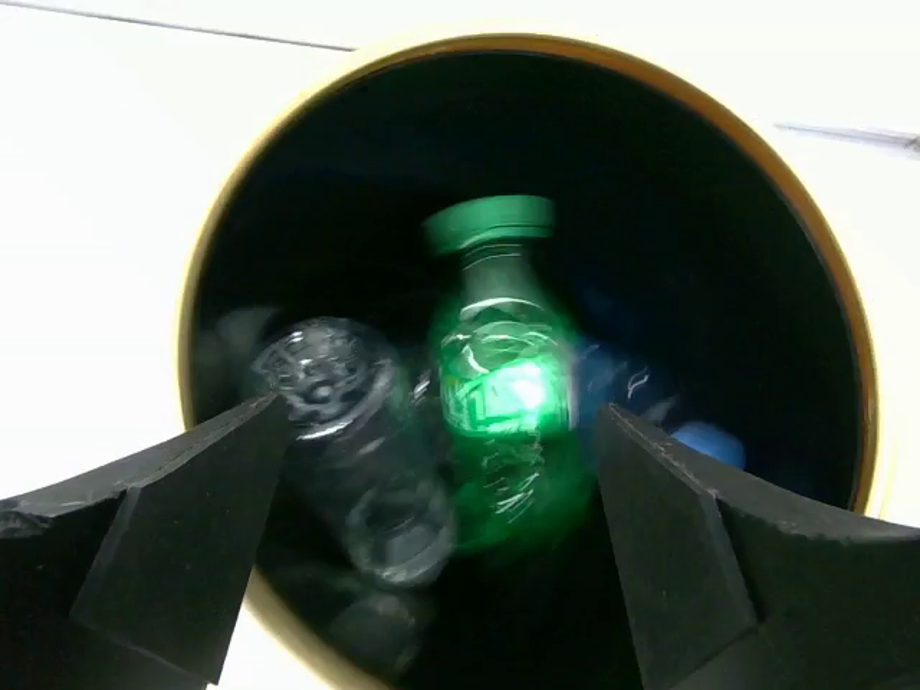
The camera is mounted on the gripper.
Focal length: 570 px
[request] Along the approach direction, how far must the gripper still advance to reach the bin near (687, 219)?
[A] 4.7 inches
[B] 2.6 inches
[reply] [A]
[request] Relative to where the hand is now, is the bin left or right?
[A] right
[B] left
[reply] [A]
